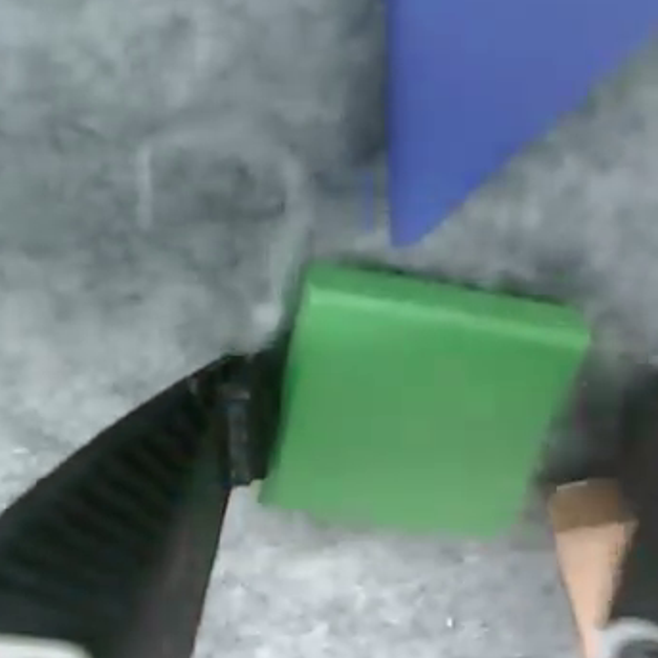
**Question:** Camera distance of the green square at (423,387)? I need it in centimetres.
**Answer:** 10.6

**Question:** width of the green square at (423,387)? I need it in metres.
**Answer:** 0.033

